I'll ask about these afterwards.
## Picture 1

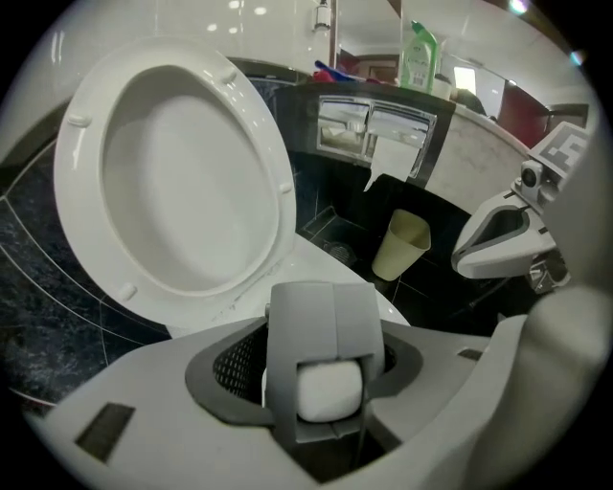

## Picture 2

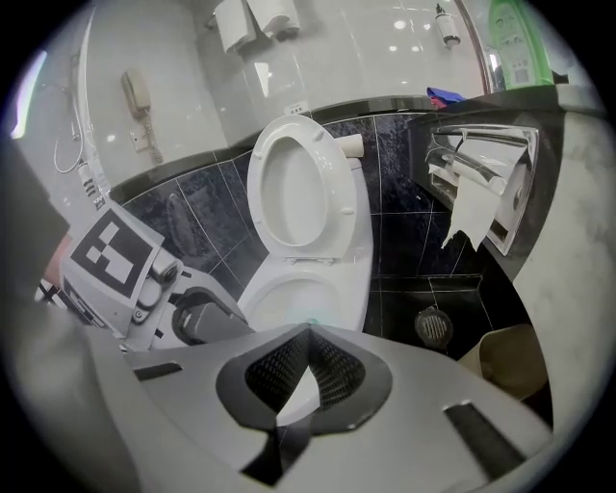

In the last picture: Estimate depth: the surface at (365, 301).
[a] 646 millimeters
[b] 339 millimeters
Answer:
[b]
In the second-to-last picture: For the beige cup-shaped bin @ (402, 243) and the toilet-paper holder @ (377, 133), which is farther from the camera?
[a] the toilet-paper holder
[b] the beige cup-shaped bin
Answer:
[b]
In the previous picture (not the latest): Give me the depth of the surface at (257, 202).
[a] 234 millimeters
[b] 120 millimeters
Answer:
[a]
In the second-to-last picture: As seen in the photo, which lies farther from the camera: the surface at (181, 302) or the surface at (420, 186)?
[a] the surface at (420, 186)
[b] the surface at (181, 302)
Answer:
[a]
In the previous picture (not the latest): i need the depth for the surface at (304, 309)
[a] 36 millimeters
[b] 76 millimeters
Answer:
[b]
